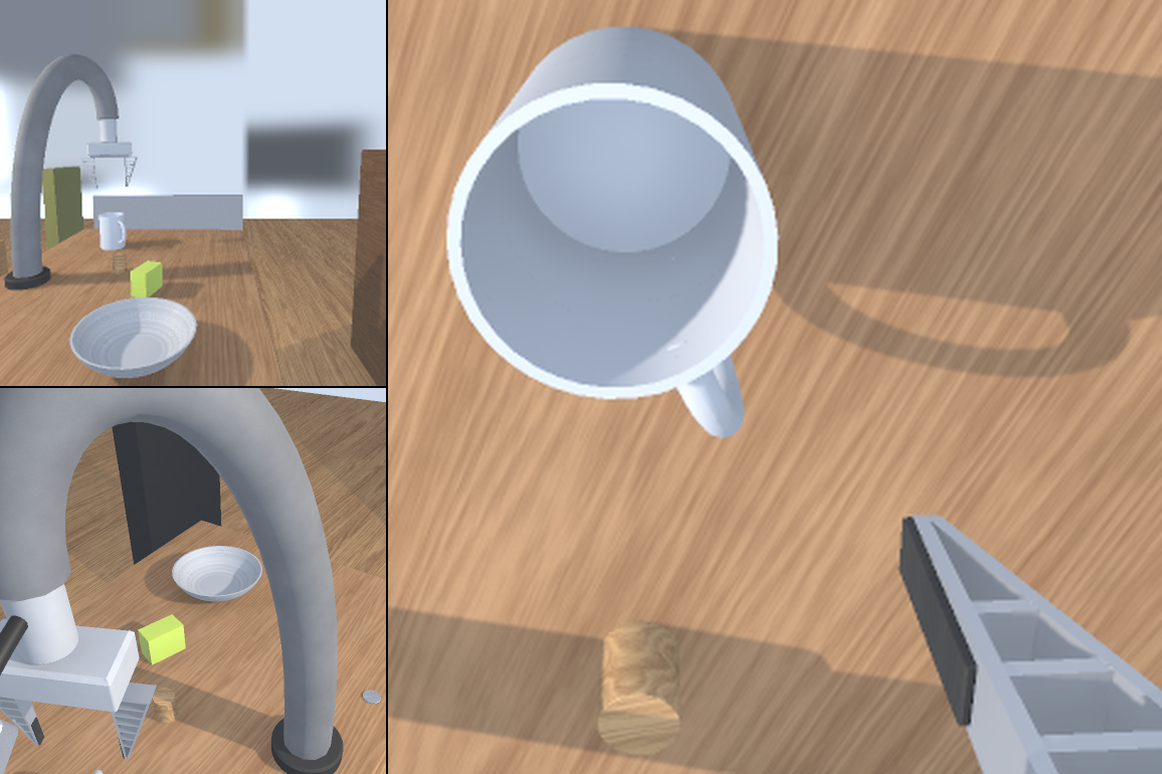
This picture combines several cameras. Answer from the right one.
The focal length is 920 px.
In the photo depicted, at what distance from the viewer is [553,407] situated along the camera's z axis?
0.32 meters

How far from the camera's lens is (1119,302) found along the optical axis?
0.33m

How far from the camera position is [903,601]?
380 mm

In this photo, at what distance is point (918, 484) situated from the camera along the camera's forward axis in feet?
1.16

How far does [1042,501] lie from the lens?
14.32 inches

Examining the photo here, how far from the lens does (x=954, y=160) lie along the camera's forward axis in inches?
11.70

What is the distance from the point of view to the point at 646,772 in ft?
1.35
